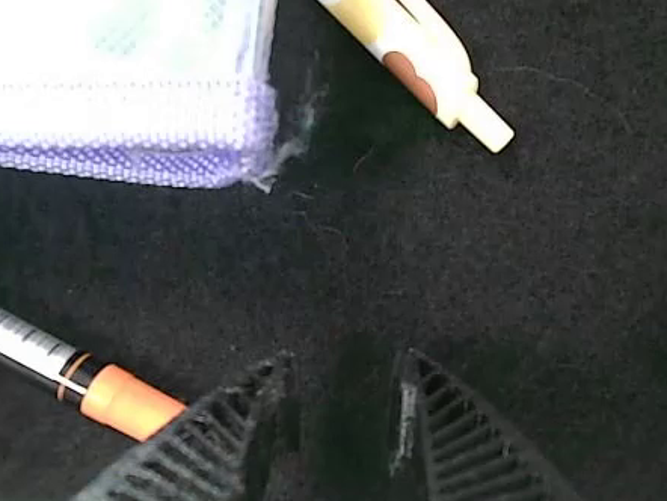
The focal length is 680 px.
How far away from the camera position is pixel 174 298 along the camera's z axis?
5.70 inches

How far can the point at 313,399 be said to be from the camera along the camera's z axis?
0.465 ft

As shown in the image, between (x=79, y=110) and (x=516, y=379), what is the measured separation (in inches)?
3.83

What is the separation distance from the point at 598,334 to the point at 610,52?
0.197 ft

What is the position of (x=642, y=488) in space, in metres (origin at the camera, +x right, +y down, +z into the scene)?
(0.063, 0.048, 0.137)

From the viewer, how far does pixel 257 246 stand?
0.477 ft

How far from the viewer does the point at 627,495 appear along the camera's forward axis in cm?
13.7

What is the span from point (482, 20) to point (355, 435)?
9.3 centimetres

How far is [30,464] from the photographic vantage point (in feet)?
0.467

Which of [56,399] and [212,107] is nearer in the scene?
[212,107]

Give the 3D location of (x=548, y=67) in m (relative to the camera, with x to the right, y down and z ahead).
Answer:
(0.046, -0.039, 0.146)

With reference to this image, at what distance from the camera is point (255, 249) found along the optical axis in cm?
14.5

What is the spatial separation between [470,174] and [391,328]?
0.037m

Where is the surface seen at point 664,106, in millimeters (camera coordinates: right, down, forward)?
(70, -30, 144)

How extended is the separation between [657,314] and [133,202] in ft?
0.369

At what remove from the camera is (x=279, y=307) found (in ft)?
0.472

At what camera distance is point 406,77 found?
0.139 metres

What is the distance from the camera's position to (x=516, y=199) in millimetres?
144

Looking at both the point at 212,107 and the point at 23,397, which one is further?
the point at 23,397

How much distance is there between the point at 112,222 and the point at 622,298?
4.28 inches
